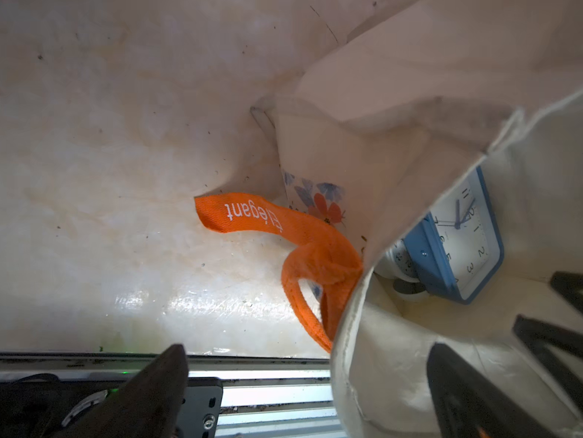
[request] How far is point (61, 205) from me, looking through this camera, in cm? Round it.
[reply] 23
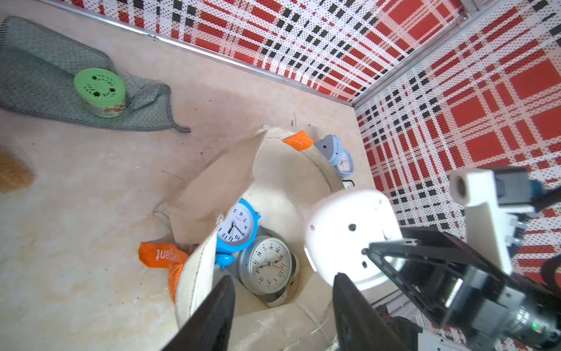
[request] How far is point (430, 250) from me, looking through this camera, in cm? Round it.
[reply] 18
